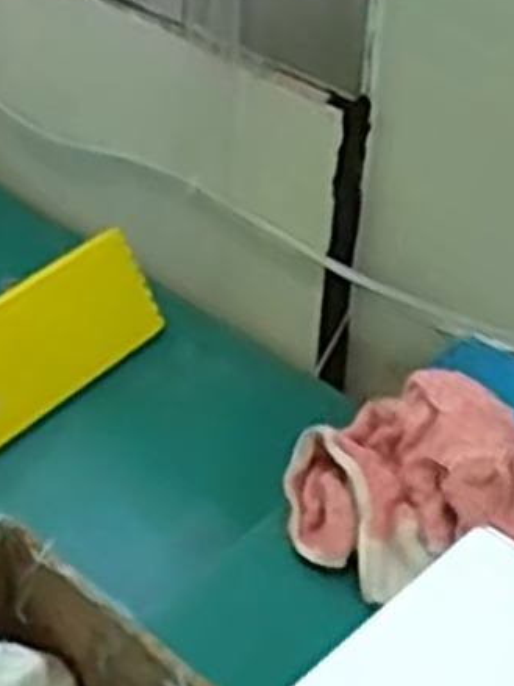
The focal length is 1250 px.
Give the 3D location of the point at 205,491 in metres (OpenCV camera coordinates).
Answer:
(-0.036, 0.102, 0.865)

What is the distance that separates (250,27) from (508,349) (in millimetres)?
259

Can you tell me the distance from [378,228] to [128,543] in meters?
0.27

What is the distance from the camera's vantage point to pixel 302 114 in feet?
2.57

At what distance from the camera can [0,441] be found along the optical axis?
79.8cm

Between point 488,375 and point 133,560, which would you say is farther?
point 133,560

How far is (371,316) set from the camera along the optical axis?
2.853 ft

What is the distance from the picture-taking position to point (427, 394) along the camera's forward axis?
637 mm

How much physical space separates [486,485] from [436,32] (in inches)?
10.41

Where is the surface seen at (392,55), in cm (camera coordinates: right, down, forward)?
(7.9, -17.0, 74.6)

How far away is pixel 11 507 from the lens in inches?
31.66

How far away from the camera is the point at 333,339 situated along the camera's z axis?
2.870ft

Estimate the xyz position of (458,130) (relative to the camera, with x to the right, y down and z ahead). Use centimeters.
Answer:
(11.7, -12.5, 74.6)

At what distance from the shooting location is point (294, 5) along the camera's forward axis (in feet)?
2.54

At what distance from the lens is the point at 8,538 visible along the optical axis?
19.97 inches

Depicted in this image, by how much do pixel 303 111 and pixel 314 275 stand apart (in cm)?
11.9

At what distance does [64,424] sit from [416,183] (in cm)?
27.7

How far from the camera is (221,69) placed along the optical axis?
2.724 feet

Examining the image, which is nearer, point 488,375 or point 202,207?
point 488,375

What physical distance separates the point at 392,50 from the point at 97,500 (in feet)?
1.14
